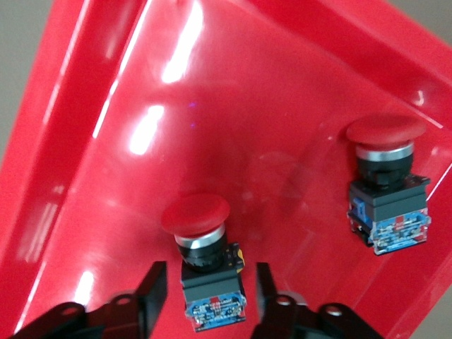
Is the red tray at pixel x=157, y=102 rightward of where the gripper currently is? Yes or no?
No
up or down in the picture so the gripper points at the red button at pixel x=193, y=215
Up
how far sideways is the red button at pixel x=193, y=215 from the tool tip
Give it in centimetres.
0.9 cm left
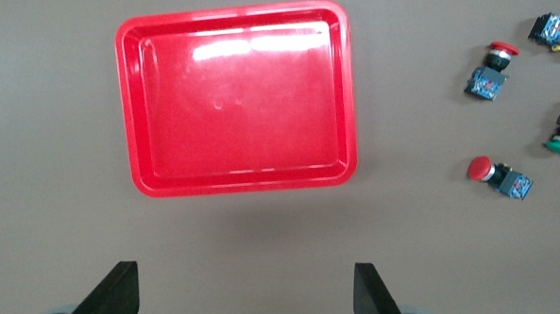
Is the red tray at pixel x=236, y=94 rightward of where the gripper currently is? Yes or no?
No
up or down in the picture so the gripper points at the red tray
Up
